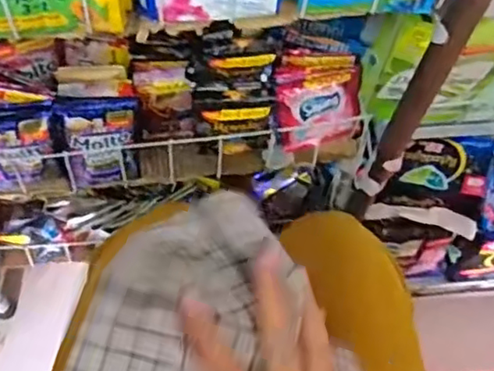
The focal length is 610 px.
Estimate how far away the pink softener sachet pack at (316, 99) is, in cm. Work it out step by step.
Endpoints: (306, 47), (306, 151)
True span: about 11.1 cm
Span in the image = 151 - 47 = 104 px
Depth = focal length * true span / span in the image = 610 * 11.1 / 104 = 65.1 cm
